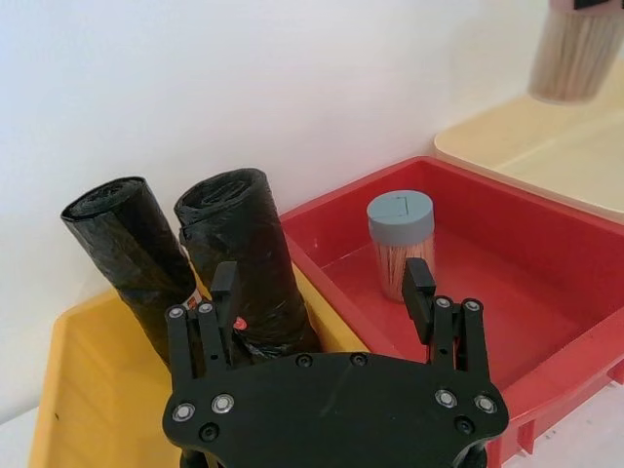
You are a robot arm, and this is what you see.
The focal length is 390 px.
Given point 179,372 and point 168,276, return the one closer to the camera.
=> Point 179,372.
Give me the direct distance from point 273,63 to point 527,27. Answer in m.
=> 0.328 m.
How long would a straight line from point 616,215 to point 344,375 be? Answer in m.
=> 0.253 m.
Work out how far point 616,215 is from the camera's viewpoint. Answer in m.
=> 0.258 m.
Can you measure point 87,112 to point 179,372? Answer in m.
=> 0.209 m.
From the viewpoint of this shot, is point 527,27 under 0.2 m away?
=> No.
